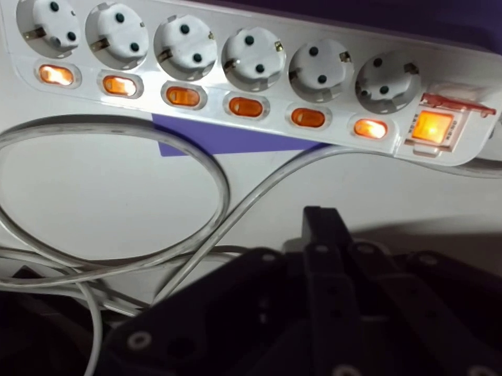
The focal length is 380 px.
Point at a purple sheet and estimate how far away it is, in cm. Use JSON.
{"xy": [252, 138], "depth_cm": 30.2}
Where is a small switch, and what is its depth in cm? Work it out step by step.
Position in the image: (369, 129)
Endpoints: (353, 126), (387, 131)
Apparent size = sqrt((387 - 353)**2 + (131 - 126)**2) = 34 px
Real size ~ 2.3 cm
Distance from the camera = focal length * real size / apparent size = 380 * 2.3 / 34 = 25.7 cm
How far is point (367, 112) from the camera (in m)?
0.248
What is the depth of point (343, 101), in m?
0.246
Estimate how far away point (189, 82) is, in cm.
24.6
